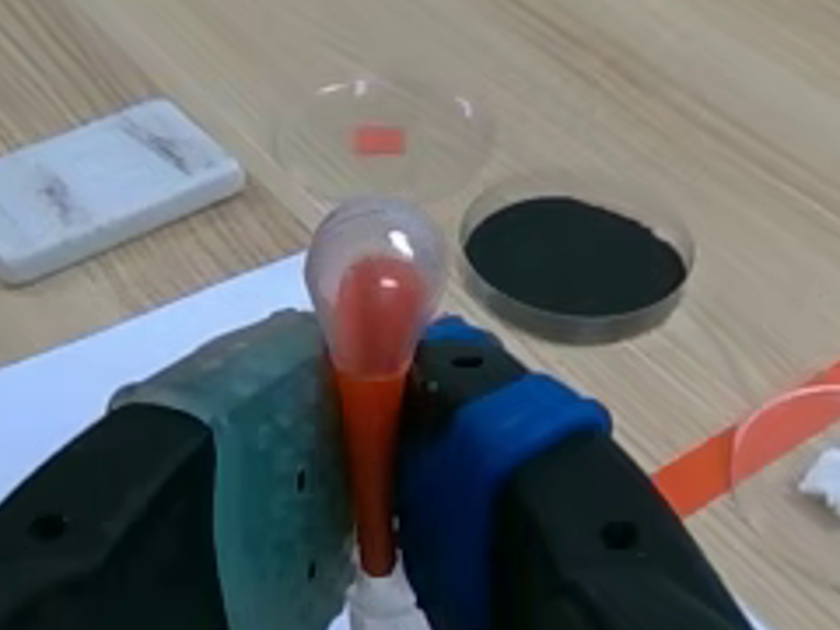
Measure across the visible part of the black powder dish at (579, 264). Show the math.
Real size ≈ 8.9 cm
Edges: (463, 259), (691, 259)
Size in the image = 691 - 463 = 228 px
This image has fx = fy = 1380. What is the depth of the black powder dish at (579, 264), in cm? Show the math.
Distance = focal length * real size / size in the image = 1380 * 8.9 / 228 = 53.9 cm
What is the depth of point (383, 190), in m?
0.56
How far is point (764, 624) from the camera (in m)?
0.41
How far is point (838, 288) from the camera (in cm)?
53.3
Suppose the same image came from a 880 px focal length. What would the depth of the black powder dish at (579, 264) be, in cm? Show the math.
Distance = focal length * real size / size in the image = 880 * 8.9 / 228 = 34.4 cm
